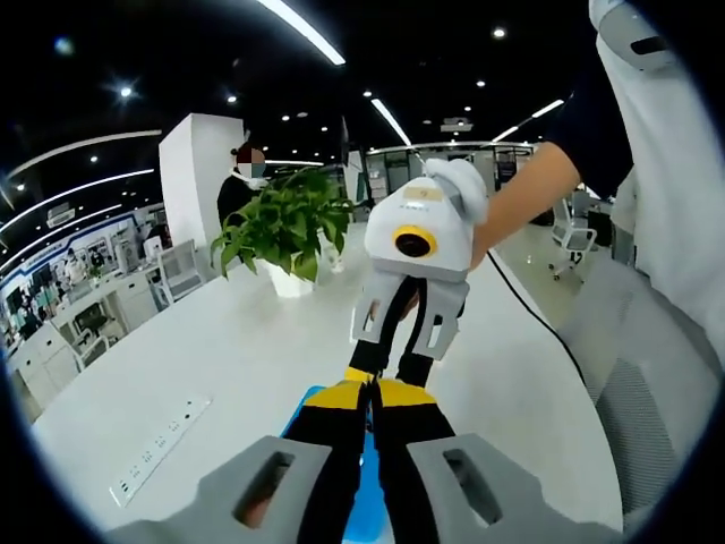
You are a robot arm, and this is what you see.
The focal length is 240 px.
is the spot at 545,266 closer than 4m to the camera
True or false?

True

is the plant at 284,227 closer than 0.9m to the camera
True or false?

True

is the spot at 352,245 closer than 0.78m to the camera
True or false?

False

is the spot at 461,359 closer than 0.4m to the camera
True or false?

True

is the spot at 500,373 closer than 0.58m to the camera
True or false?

True

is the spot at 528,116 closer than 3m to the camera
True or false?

False

